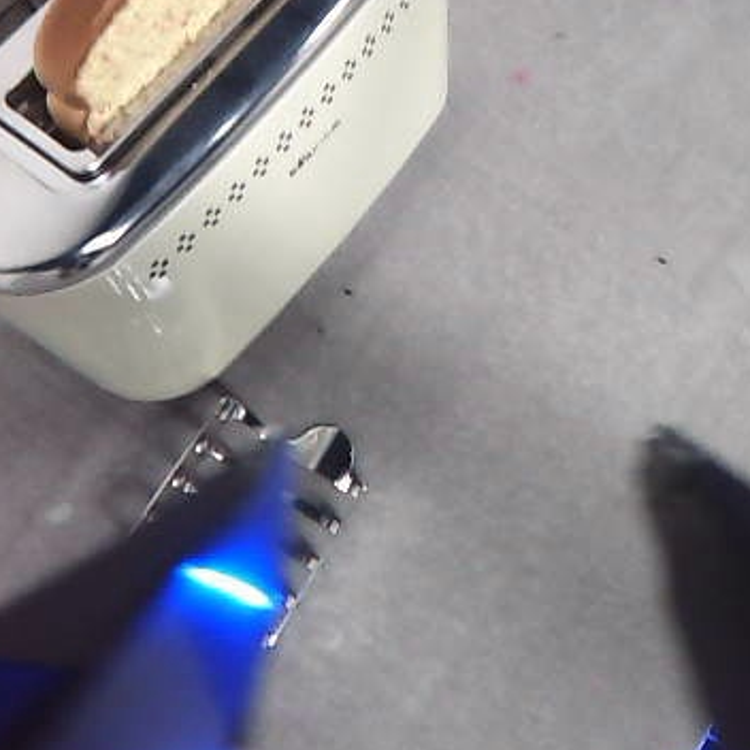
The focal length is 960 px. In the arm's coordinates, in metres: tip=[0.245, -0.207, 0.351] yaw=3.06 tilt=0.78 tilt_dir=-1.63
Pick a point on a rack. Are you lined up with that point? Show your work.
Rack: at (307, 467)
Spot straight below the gripper: (496, 631)
Error right in the picture: about -0.089 m
Error up in the picture: about 0.074 m
Picture right, in the arm's axes = (cos(yaw), sin(yaw)) = (cos(3.06), sin(3.06)) = (-0.997, 0.082)
Picture up, in the arm's axes = (-sin(yaw), cos(yaw)) = (-0.082, -0.997)
Move = error right * picture right + error up * picture up = -0.089 * (-0.997, 0.082) + 0.074 * (-0.082, -0.997) = (0.083, -0.081) m
New position = tip + move = (0.245, -0.207) + (0.083, -0.081) = (0.328, -0.288) m
Length of the move = sqrt(0.083^2 + (-0.081)^2) = 0.116 m
Lined up (within 0.02 m)? 0.116 >= 0.02, so no
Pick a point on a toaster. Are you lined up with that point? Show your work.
Toaster: at (222, 233)
Spot straight below the gripper: (496, 631)
Error right in the picture: about -0.101 m
Error up in the picture: about 0.136 m
Picture right, in the arm's axes = (cos(yaw), sin(yaw)) = (cos(3.06), sin(3.06)) = (-0.997, 0.082)
Picture up, in the arm's axes = (-sin(yaw), cos(yaw)) = (-0.082, -0.997)
Move = error right * picture right + error up * picture up = -0.101 * (-0.997, 0.082) + 0.136 * (-0.082, -0.997) = (0.090, -0.144) m
New position = tip + move = (0.245, -0.207) + (0.090, -0.144) = (0.335, -0.351) m
Length of the move = sqrt(0.090^2 + (-0.144)^2) = 0.170 m
Lined up (within 0.02 m)? 0.170 >= 0.02, so no
